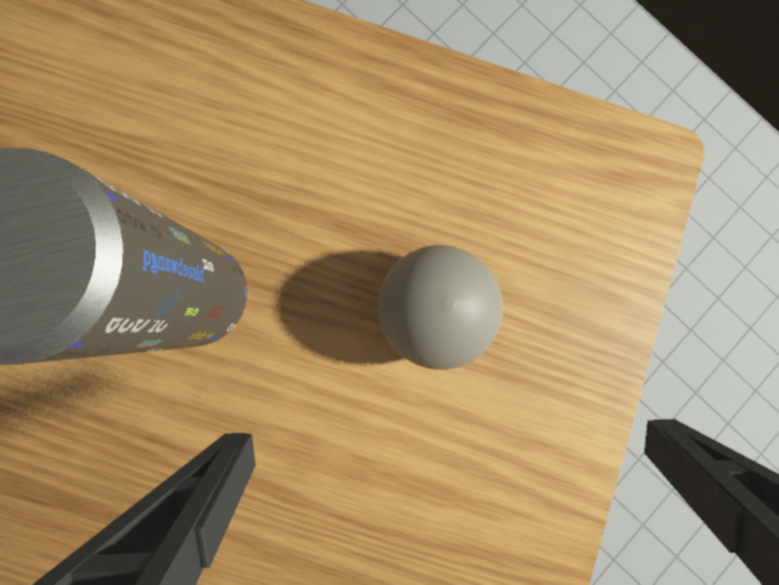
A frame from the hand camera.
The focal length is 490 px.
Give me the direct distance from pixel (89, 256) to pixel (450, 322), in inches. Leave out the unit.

5.0

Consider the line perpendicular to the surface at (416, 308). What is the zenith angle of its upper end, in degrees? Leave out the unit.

27

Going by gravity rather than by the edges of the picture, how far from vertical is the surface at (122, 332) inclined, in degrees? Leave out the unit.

0

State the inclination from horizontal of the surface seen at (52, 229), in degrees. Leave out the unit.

0

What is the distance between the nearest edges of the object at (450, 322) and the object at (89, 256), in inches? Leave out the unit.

2.6

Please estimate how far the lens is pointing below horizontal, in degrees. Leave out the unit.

85

